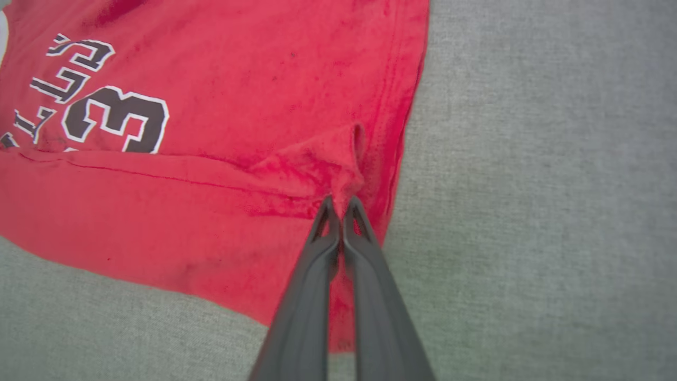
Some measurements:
how far away is the spot at column 64, row 169 from the camera in this shot approximately 15.7 cm
What's the distance to the spot at column 524, row 307 from the camera position? approximately 10.8 cm
Please determine how far apart the garment at column 211, row 133 and the spot at column 524, row 307 are. approximately 18.1 cm
Tell me the distance from the camera to the garment at column 211, row 133. approximately 15.1 cm
Taking the spot at column 139, row 241 as the reference, how far behind it is the spot at column 56, row 126 in depth? approximately 2.5 cm
Roughly how far is the spot at column 139, row 241 from the spot at column 447, row 329 in the actual scene? approximately 16.4 cm
For this image, determine the depth of the spot at column 447, row 329. approximately 11.2 cm
